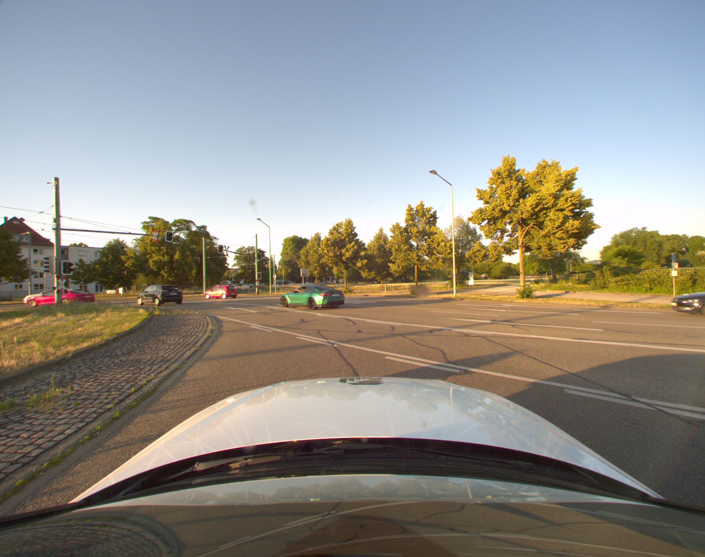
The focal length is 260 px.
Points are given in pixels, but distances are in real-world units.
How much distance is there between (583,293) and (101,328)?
28684mm

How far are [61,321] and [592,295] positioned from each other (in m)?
29.7

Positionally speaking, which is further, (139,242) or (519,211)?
(139,242)

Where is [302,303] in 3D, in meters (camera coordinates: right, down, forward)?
(-3.23, 1.52, 15.44)

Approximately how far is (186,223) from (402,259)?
1647 inches

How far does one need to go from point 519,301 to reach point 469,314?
7.84m

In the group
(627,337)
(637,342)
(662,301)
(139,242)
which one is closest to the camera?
(637,342)

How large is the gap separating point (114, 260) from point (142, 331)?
5129 centimetres

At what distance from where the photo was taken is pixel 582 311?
1238 centimetres

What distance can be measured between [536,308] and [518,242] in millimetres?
7875

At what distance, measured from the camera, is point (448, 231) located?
3344cm

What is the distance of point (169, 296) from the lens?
64.8 ft

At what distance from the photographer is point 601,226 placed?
1735 cm

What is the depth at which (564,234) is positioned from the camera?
59.4 ft

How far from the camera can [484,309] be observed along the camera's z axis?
545 inches

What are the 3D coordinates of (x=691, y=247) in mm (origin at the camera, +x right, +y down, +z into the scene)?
(87021, -7638, 68652)

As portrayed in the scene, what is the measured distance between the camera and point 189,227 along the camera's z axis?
153 feet

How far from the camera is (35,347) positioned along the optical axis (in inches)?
224

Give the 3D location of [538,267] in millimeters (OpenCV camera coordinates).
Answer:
(31916, -1589, 46374)

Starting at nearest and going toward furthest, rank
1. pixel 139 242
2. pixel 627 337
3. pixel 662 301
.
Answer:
pixel 627 337
pixel 662 301
pixel 139 242

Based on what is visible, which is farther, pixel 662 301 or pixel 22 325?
pixel 662 301

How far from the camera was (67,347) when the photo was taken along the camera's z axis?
5.43m

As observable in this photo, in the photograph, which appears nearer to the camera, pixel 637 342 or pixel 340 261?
pixel 637 342
